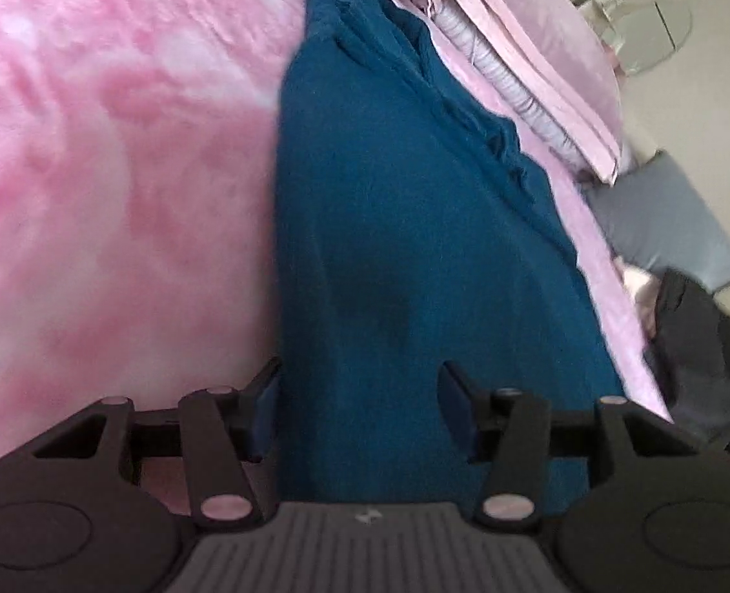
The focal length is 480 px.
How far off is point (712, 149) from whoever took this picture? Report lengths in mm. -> 1319 millimetres
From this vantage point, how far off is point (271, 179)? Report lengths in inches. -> 8.1 inches
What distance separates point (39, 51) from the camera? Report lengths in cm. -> 13.1 centimetres
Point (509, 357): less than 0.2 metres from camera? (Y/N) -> N
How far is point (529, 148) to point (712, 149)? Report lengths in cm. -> 105.7 centimetres
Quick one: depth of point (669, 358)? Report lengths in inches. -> 30.1 inches
